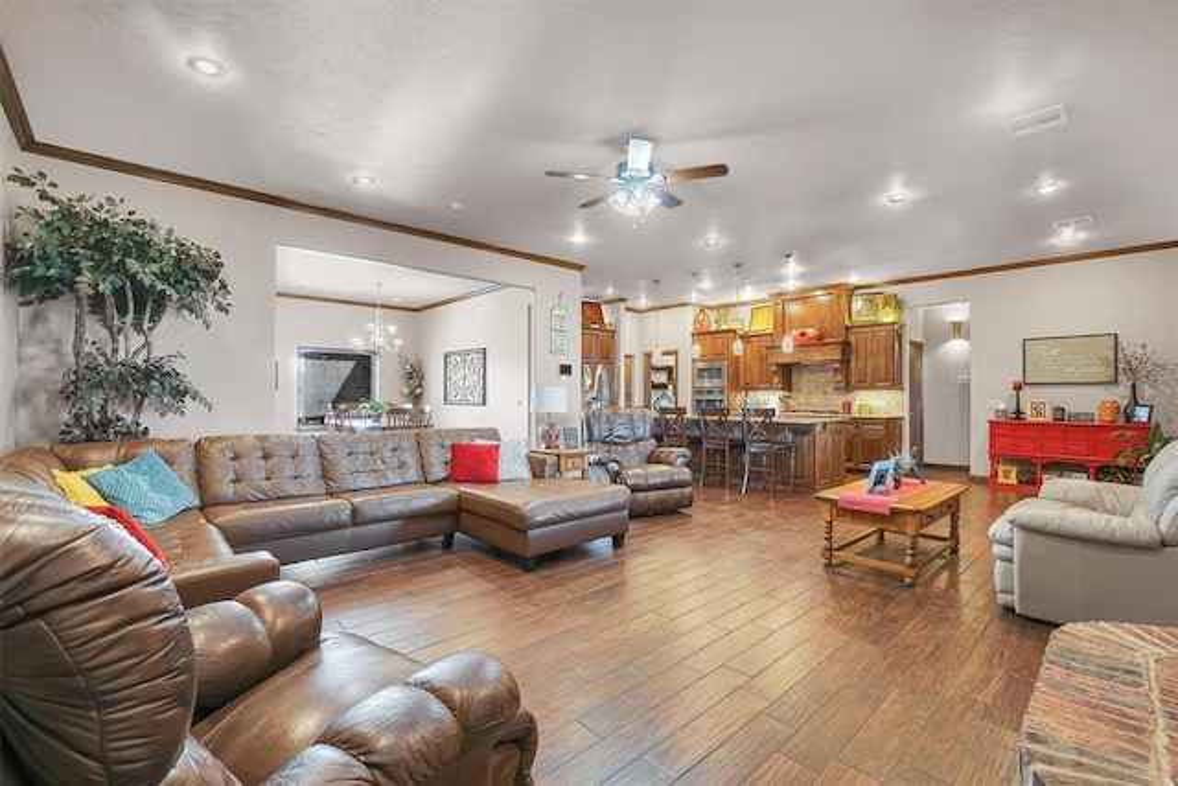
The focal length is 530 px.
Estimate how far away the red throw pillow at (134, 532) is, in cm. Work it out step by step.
Opposite edges: (88, 506), (167, 565)
Real size ≈ 38.6 cm
Size in the image = √((167 − 88)² + (565 − 506)²) = 99 px
Depth = focal length × real size / size in the image = 530 × 38.6 / 99 = 206.6 cm
